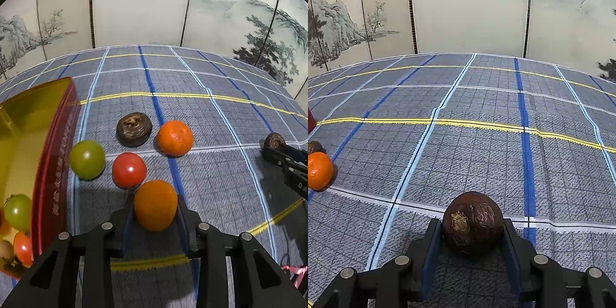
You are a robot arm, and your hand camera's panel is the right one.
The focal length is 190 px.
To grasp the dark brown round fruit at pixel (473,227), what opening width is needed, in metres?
around 0.035 metres
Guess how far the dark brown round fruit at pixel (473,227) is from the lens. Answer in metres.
around 0.099 metres
